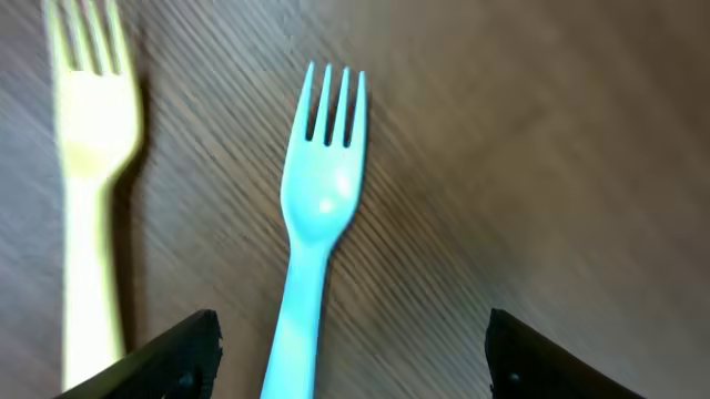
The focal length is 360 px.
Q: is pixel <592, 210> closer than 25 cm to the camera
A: yes
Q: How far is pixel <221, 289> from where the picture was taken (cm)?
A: It's 12.9 cm away.
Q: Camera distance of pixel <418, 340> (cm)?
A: Estimated at 13.4 cm.
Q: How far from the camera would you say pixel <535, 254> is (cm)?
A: 12.9 cm, roughly.
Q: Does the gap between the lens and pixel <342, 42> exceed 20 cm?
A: no
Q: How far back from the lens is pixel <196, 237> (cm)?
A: I'd estimate 12.5 cm.
